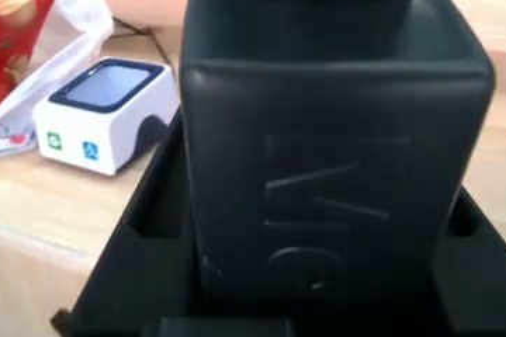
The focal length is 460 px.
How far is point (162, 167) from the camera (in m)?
0.10
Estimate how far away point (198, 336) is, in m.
0.06
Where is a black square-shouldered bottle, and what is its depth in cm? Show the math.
Position in the image: (336, 77)
Opposite edges: (182, 90), (492, 90)
Apparent span = 492 - 182 = 310 px
Real span ≈ 3.5 cm
Depth = focal length × real span / apparent span = 460 × 3.5 / 310 = 5.2 cm
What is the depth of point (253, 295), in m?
0.07
